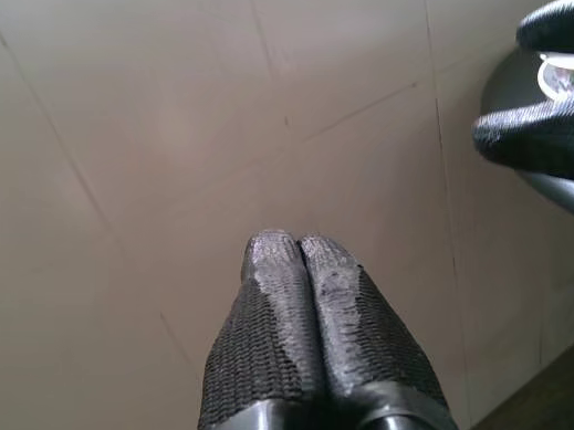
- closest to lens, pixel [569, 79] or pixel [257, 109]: pixel [569, 79]
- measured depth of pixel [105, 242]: 39.1 cm
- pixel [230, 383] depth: 5.9 cm
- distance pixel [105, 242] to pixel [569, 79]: 37.9 cm
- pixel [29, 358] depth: 39.5 cm
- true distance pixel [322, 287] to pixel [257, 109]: 36.0 cm
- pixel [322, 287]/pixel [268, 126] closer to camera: pixel [322, 287]
